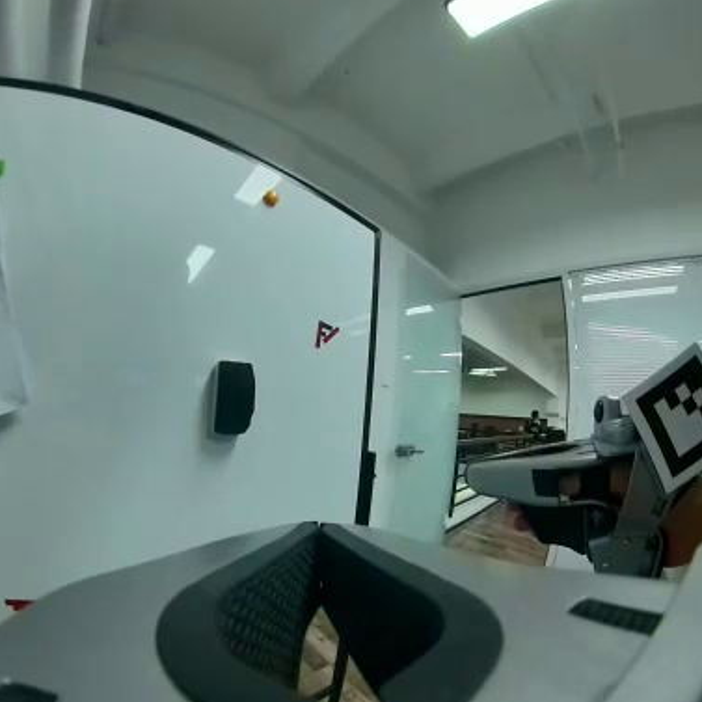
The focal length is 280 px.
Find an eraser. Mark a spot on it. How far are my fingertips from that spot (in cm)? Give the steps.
Where the fingertips would meet: at (340, 515), depth ≈ 11.0 cm
Eraser: at (231, 397), depth ≈ 41.6 cm
Ahead = object depth − fingertip depth = 41.6 − 11.0 = 30.6 cm
Right of the fingertips ≈ -14.3 cm
Down from the fingertips ≈ -3.7 cm
Straight-line distance = √(ahead² + right² + down²) = √(30.6² + (-14.3)² + (-3.7)²) = 34.0 cm
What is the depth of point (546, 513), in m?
0.17
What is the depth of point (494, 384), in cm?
242.3
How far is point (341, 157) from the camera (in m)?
1.79
